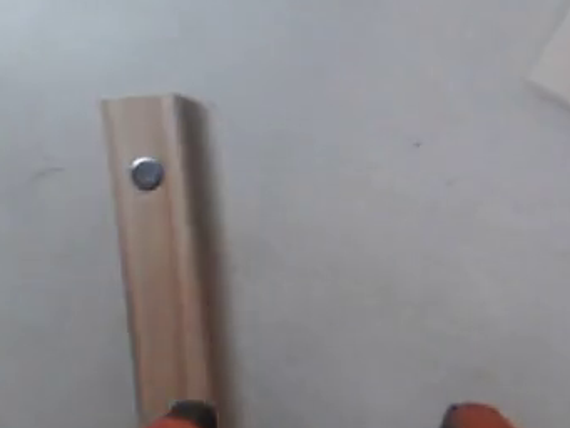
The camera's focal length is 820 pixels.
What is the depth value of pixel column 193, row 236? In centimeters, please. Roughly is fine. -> About 18 centimeters.
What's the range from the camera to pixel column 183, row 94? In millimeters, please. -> About 188 millimeters.
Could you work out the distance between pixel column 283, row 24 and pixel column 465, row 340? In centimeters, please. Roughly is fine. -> About 8 centimeters.
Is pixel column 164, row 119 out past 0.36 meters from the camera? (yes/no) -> No.
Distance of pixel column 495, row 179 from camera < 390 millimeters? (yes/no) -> Yes.
